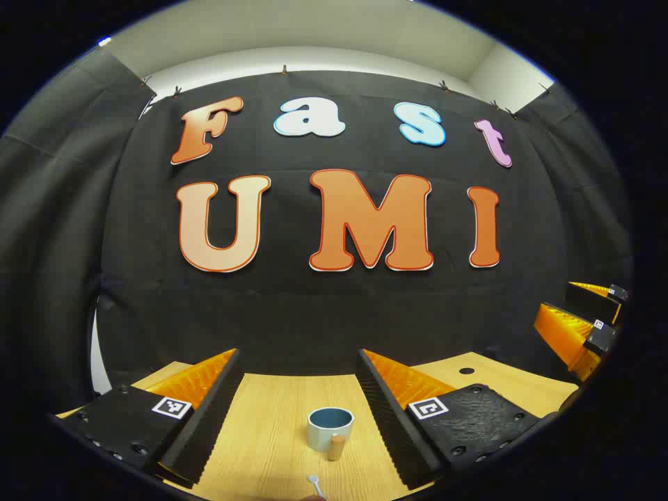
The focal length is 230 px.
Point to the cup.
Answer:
(330, 426)

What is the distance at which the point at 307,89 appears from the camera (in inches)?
26.58

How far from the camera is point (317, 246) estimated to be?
0.662 metres

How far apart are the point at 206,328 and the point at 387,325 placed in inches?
23.62

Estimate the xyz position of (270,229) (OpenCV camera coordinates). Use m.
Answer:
(-0.188, -0.070, 0.638)

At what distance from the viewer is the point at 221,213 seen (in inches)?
24.47

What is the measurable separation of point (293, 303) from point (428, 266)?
0.461m

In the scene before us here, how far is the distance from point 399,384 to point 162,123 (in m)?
1.121

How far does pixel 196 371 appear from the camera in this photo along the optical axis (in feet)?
0.272

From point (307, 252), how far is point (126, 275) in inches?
27.23

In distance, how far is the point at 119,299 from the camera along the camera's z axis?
0.532 meters

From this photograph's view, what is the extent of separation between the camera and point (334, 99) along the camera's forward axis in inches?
27.09

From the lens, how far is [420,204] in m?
0.707

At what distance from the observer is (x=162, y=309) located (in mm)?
573

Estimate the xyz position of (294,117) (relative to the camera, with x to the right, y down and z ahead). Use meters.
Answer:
(-0.120, -0.548, 0.662)
